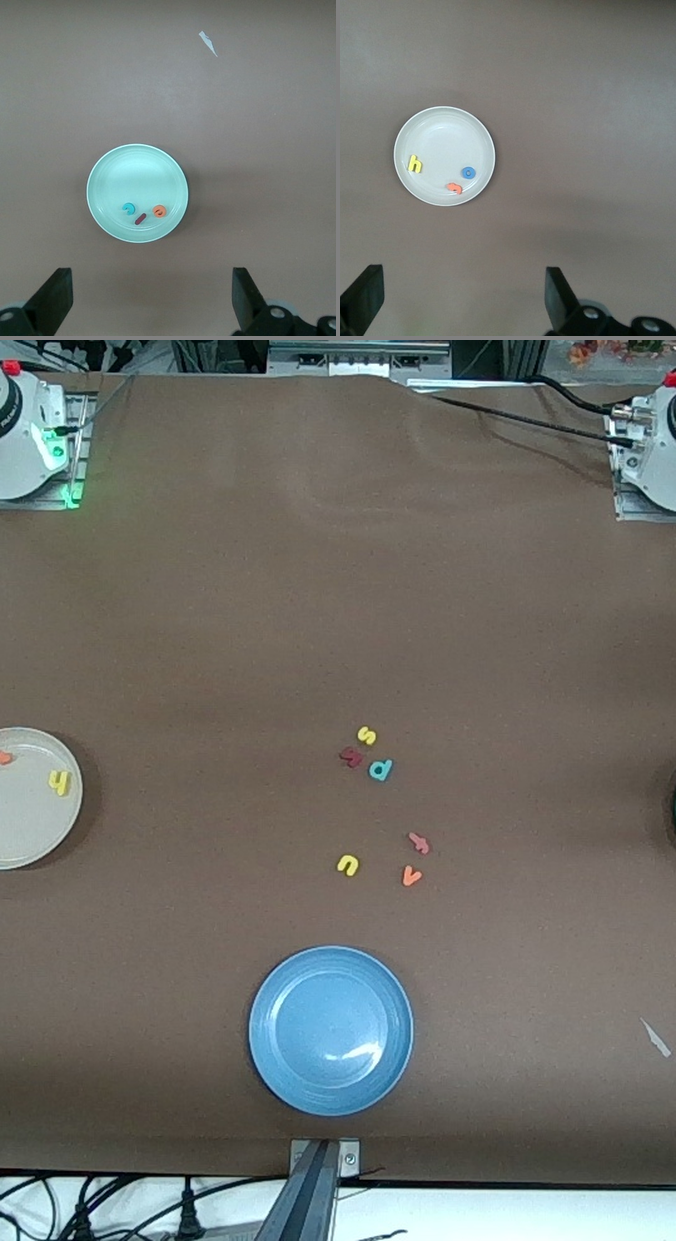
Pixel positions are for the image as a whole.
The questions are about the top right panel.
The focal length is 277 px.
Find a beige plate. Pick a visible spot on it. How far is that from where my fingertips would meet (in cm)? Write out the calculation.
Where the fingertips would meet: at (467, 272), depth ≈ 16.4 cm
Beige plate: at (442, 132), depth ≈ 55.3 cm
Ahead = object depth - fingertip depth = 55.3 - 16.4 = 38.9 cm
Right of the fingertips ≈ -7.3 cm
Down from the fingertips ≈ -14.0 cm
Straight-line distance = √(ahead² + right² + down²) = √(38.9² + (-7.3)² + (-14.0)²) = 42.0 cm
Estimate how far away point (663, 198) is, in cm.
59.0
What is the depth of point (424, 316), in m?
0.636
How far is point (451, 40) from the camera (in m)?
0.526
